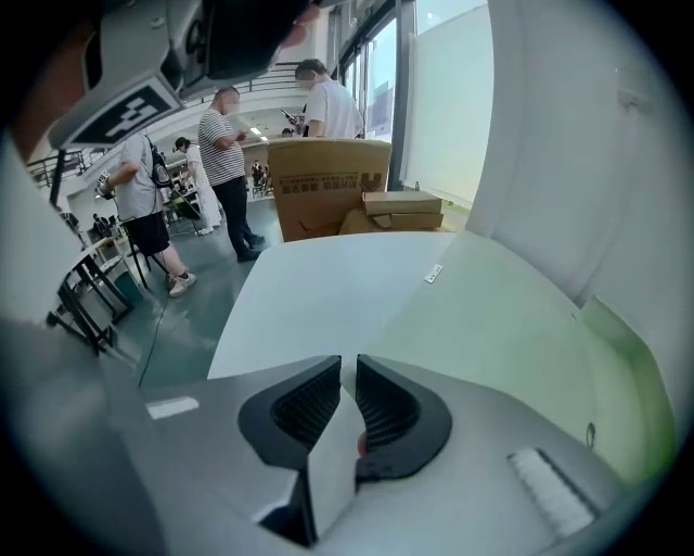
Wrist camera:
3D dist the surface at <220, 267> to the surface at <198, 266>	0.365m
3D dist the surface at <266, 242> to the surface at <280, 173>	1.606m
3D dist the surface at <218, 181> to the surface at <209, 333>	1.177m
